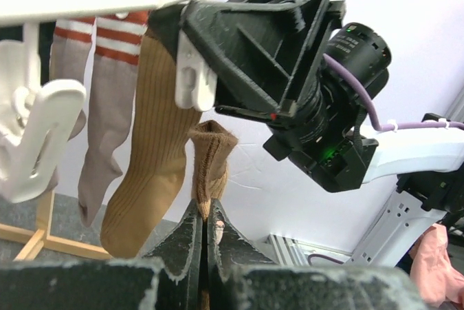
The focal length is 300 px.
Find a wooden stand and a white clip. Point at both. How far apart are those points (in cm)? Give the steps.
Wooden stand: pixel (38, 239), depth ≈ 53.8 cm
White clip: pixel (195, 84), depth ≈ 16.6 cm
Offset across the image ≈ 35.3 cm
Depth offset = 53.8 - 16.6 = 37.2 cm
Straight-line distance = sqrt(offset across the image^2 + depth offset^2) = sqrt(35.3^2 + 37.2^2) = 51.3 cm
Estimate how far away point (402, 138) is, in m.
0.346
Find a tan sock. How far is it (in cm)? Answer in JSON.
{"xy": [145, 194], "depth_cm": 30.4}
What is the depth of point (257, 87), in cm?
17.2
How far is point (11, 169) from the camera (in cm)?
9.8
